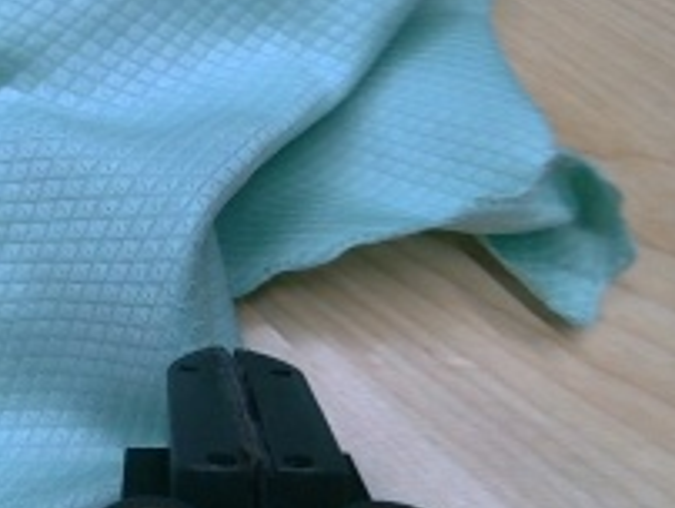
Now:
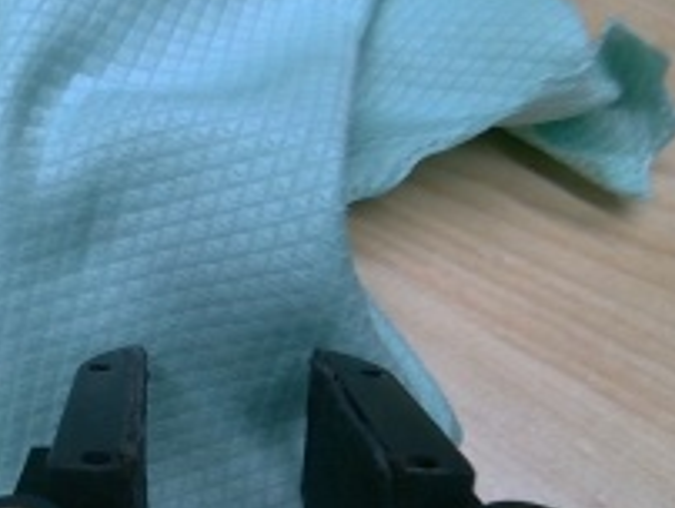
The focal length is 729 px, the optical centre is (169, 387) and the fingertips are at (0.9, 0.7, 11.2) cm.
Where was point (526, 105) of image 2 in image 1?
[460, 217]
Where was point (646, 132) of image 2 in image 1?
[604, 256]
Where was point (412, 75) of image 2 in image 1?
[387, 163]
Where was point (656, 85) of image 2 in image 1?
[614, 214]
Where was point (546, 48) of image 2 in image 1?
[509, 161]
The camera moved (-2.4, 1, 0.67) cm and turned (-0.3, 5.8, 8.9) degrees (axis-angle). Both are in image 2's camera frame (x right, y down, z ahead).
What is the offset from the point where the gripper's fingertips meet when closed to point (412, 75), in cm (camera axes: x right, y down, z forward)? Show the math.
In image 1: (387, 163)
Lens distortion: small
Corrected for the turn = (387, 163) rotated by (0.3, -5.8, -8.9) degrees = (273, 139)
Parallax in x = 273 - 412 = -139 px
Pixels from centre = 273 - 169 = 104 px
Depth = (focal length * move right - pixels from centre * move ahead) / parallax = (729 * (-2.4) - 104 * 0.67) / (-139) = (-1749.6 - 69.68) / (-139) = -1819.28 / (-139) = 13.1 cm
Right of the camera = (x - centre x) * depth / focal length = (412 - 169) * 13.1 / 729 = 4.4 cm
Down from the camera = (y - centre y) * depth / focal length = (75 - 387) * 13.1 / 729 = -5.6 cm
Offset = (right, down, depth) - fingertips = (4.4, -5.6, 13.1) - (0.9, 0.7, 11.2) = (3.5, -6.3, 1.9) cm
Would closing now pinch that exact spot? no
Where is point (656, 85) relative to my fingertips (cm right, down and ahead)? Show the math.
In image 1: (614, 214)
Lens distortion: small
Corrected for the turn = (614, 214) rotated by (0.3, -5.8, -8.9) degrees = (489, 161)
Parallax in x = 489 - 656 = -167 px
Pixels from centre = 489 - 169 = 320 px
Depth = (focal length * move right - pixels from centre * move ahead) / parallax = (729 * (-2.4) - 320 * 0.67) / (-167) = (-1749.6 - 214.4) / (-167) = -1964 / (-167) = 11.8 cm
Right of the camera = (x - centre x) * depth / focal length = (656 - 169) * 11.8 / 729 = 7.9 cm
Down from the camera = (y - centre y) * depth / focal length = (85 - 387) * 11.8 / 729 = -4.9 cm
Offset = (right, down, depth) - fingertips = (7.9, -4.9, 11.8) - (0.9, 0.7, 11.2) = (7.0, -5.6, 0.6) cm
Would closing now pinch that exact spot? no
